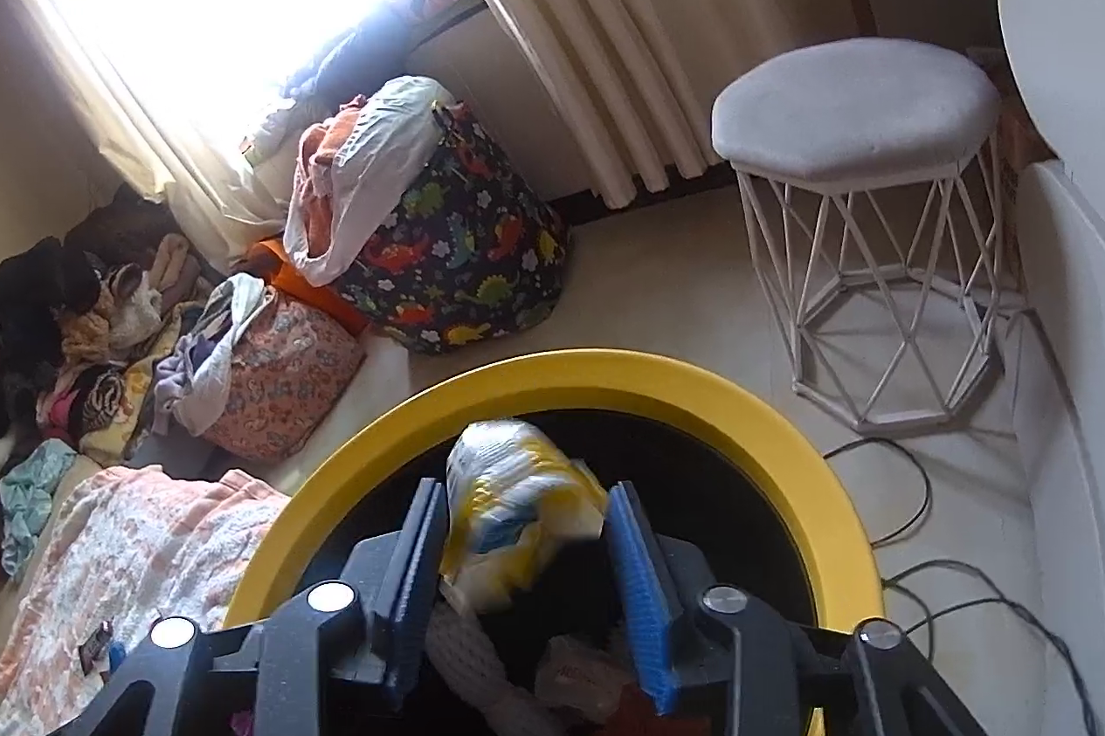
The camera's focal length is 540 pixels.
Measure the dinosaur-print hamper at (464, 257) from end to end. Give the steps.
Actual span ≈ 49.2 cm
Opposite edges: (409, 348), (516, 174)
Apparent span = √((516 − 409)² + (348 − 174)²) = 204 px
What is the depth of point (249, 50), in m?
1.627
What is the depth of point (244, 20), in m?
1.544
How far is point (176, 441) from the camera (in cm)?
145.3
